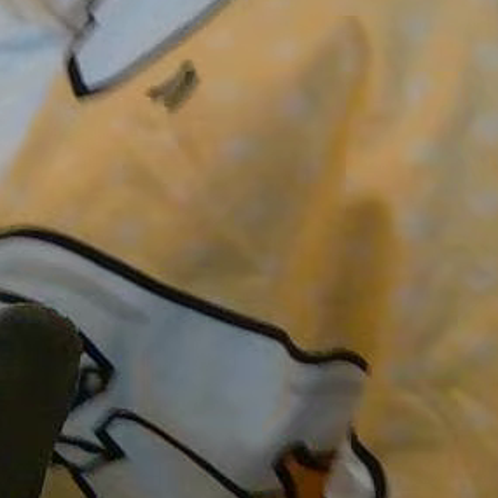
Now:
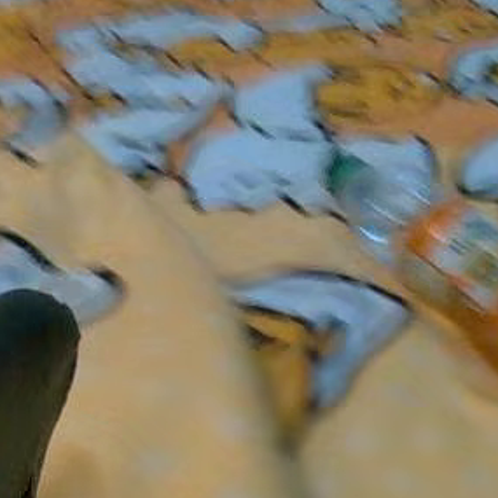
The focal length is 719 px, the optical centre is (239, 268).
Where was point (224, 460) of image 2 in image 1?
[487, 18]
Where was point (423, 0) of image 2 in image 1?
out of view
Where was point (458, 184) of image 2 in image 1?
out of view
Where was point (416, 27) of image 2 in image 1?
out of view
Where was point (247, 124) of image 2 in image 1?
out of view
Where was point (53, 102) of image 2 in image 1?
out of view
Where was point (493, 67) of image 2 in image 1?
out of view
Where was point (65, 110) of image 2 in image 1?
out of view
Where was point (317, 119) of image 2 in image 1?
out of view
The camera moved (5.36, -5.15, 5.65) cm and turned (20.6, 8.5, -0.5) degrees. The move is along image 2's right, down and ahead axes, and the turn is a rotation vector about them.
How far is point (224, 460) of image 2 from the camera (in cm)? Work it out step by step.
In image 1: (487, 18)
Lens distortion: small
Corrected for the turn = (487, 18) rotated by (-20.6, -8.5, 0.5) degrees = (363, 292)
Disparity in y = 292 - 460 = -168 px
Pixels from centre = 292 - 268 = 24 px
Depth = (focal length * move down - pixels from centre * move ahead) / disparity = (719 * (-5.15) - 24 * 5.65) / (-168) = (-3702.85 - 135.6) / (-168) = -3838.45 / (-168) = 22.8 cm
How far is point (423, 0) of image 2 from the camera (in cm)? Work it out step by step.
In image 1: out of view, so can't triangulate
Estimated depth ≈ 90.5 cm
